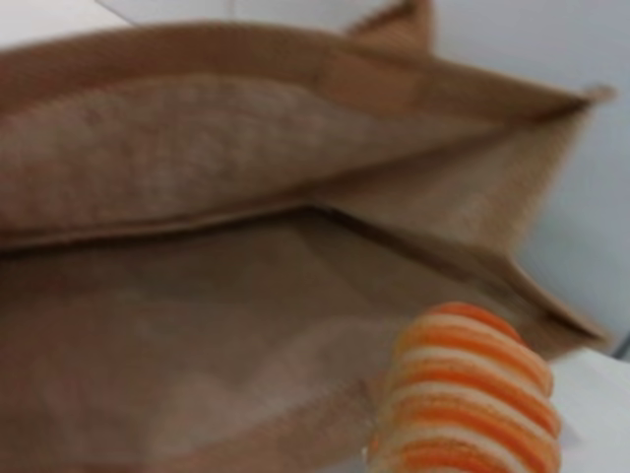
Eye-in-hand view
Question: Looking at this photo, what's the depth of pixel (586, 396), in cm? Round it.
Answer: 37 cm.

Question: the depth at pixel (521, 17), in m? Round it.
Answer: 0.36 m.

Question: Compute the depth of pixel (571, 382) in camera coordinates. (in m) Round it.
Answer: 0.37 m.

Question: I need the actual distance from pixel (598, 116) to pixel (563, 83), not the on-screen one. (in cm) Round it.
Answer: 3 cm.

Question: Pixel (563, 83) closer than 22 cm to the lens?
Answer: Nope.

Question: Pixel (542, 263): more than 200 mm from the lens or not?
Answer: Yep.

